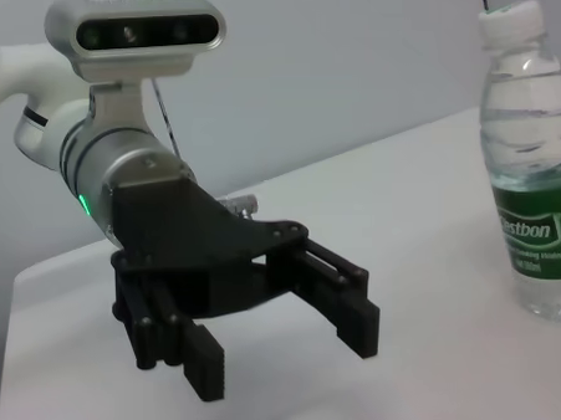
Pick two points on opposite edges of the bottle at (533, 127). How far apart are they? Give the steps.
Actual size: about 17.8 cm
Edge pixels: (533, 1), (533, 311)
Apparent size = 311 - 1 = 310 px
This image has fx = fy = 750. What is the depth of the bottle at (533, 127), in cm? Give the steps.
Distance = focal length * actual size / apparent size = 750 * 17.8 / 310 = 43.1 cm
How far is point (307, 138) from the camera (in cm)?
90.6
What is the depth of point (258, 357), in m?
0.494
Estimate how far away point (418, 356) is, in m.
0.440
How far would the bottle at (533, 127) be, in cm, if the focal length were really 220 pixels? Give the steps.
Distance = focal length * actual size / apparent size = 220 * 17.8 / 310 = 12.6 cm
